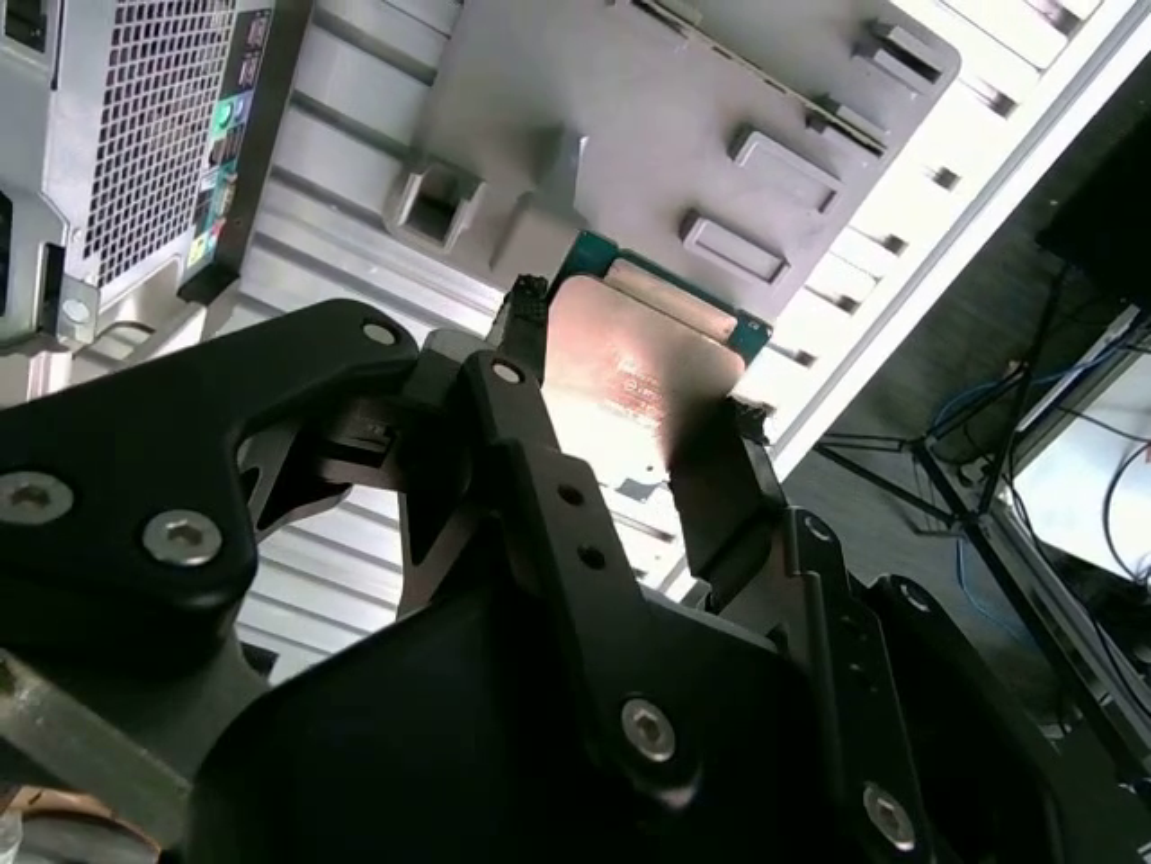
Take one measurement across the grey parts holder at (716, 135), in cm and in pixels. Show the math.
Physical span ≈ 23.0 cm
Edges: (425, 111), (886, 168)
Apparent span = √((886 − 425)² + (168 − 111)²) = 465 px
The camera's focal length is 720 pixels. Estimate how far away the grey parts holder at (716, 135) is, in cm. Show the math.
Depth = focal length × physical span ÷ apparent span = 720 × 23.0 ÷ 465 = 35.6 cm
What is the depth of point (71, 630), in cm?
5.8
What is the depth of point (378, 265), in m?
0.40
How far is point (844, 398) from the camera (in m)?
0.44
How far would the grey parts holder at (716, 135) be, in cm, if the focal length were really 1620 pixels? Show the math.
Depth = focal length × physical span ÷ apparent span = 1620 × 23.0 ÷ 465 = 80.1 cm
